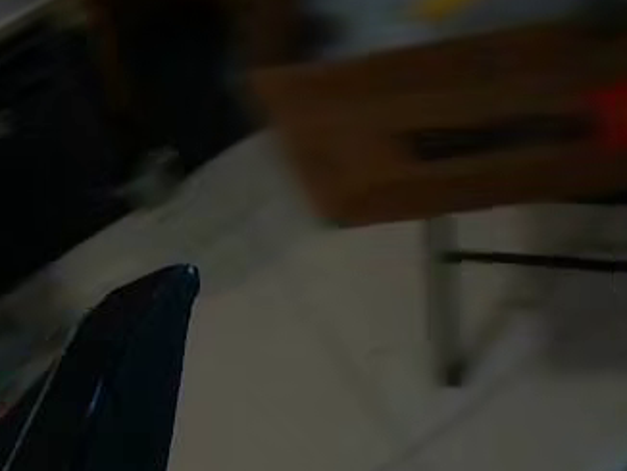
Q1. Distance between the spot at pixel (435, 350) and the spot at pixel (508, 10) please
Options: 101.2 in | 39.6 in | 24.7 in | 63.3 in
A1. 24.7 in

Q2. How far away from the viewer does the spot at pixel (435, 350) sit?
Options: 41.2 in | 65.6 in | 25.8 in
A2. 41.2 in

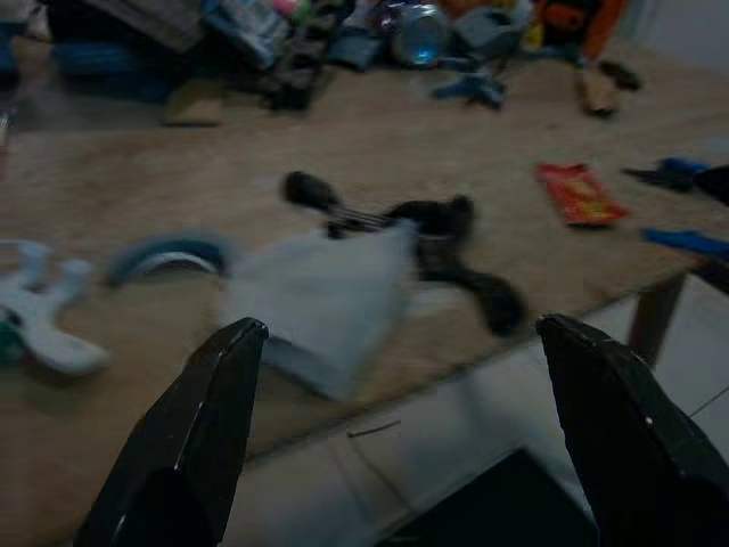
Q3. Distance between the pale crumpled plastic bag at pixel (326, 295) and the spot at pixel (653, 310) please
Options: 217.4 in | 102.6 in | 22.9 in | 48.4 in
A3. 22.9 in

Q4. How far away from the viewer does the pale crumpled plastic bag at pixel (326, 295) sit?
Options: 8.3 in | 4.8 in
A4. 8.3 in

